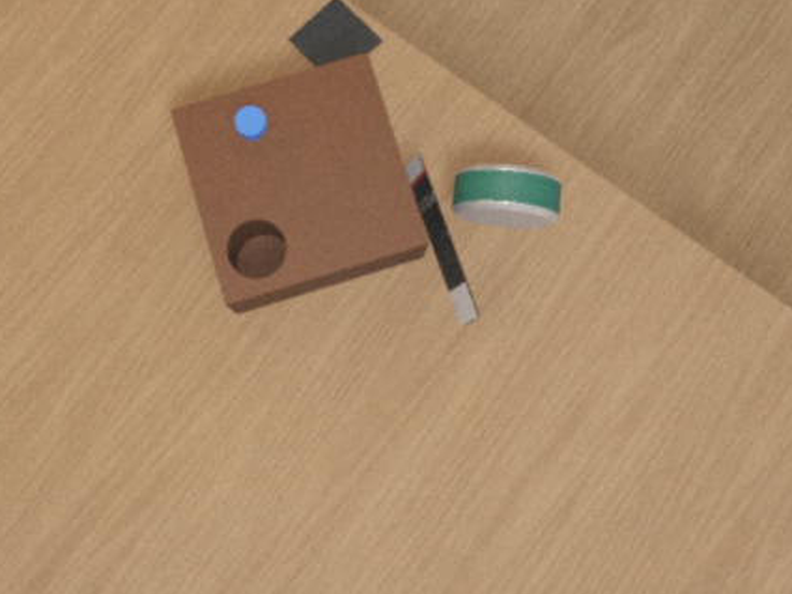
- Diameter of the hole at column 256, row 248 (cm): 4.6
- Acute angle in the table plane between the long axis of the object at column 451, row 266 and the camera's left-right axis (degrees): 71
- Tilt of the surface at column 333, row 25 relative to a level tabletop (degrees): 0
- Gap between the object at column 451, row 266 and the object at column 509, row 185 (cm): 1.0
